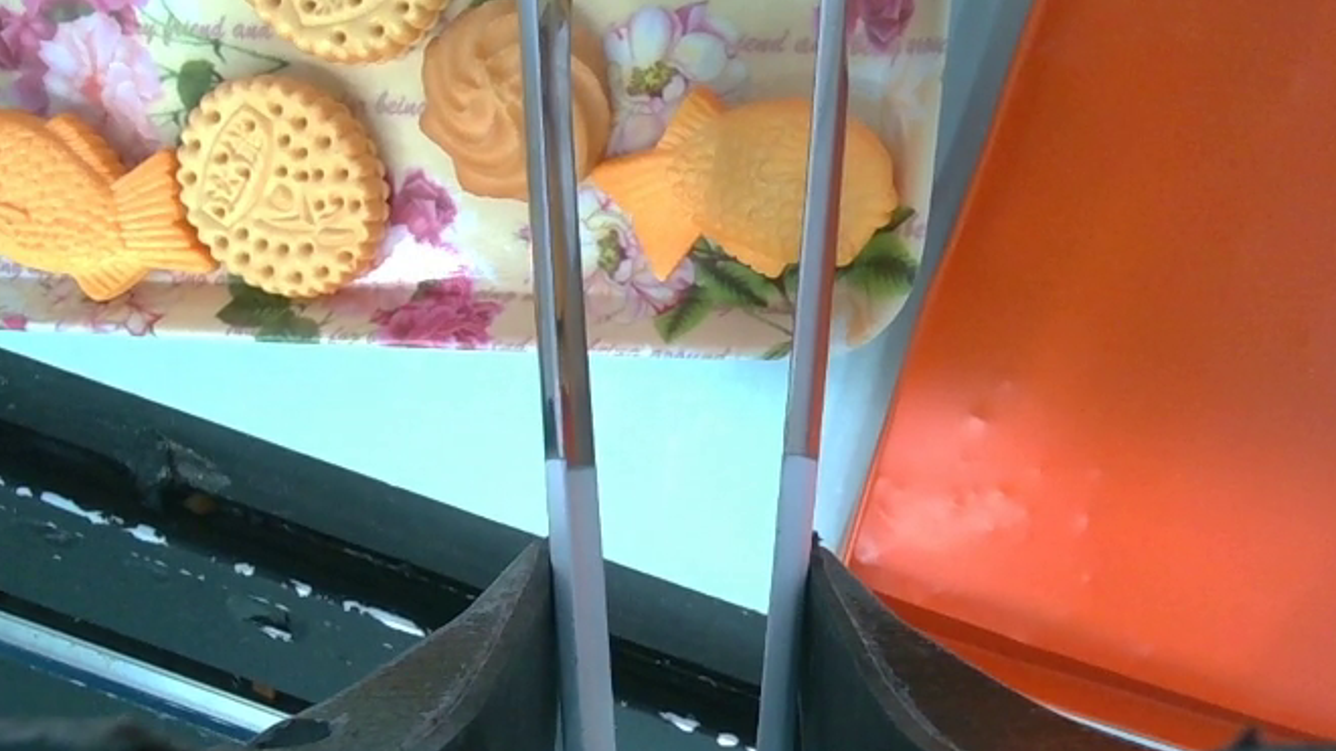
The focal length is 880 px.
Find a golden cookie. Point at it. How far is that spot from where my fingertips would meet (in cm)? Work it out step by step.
Where the fingertips would meet: at (682, 565), depth ~ 14.9 cm
Golden cookie: at (353, 21), depth ~ 17.9 cm
Forward = object depth - fingertip depth = 17.9 - 14.9 = 3.0 cm
Right of the fingertips ~ -6.8 cm
Down from the fingertips ~ -10.9 cm
Straight-line distance = sqrt(forward**2 + right**2 + down**2) = sqrt(3.0**2 + (-6.8)**2 + (-10.9)**2) = 13.2 cm
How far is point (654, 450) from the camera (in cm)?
22.3
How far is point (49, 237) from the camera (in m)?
0.200
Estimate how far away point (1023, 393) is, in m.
0.203
